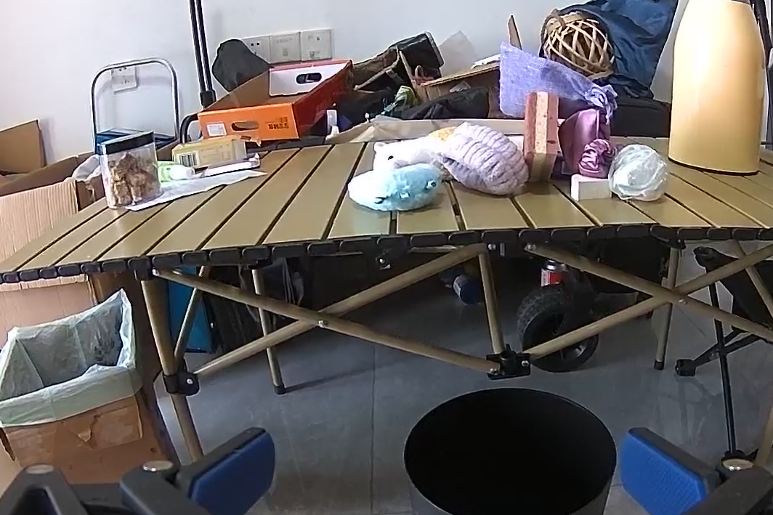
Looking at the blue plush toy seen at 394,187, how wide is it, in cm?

Something like 4.2 cm.

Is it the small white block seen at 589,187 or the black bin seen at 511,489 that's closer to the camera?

It looks like the small white block is nearer.

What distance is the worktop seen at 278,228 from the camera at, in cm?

It's 49.1 cm away.

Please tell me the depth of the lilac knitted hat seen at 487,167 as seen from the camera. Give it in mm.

Close to 530 mm.

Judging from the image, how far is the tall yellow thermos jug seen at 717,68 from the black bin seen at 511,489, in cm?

Around 62.6 cm, point to point.

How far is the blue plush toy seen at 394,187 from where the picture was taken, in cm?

The camera is 49.4 cm from the blue plush toy seen at 394,187.

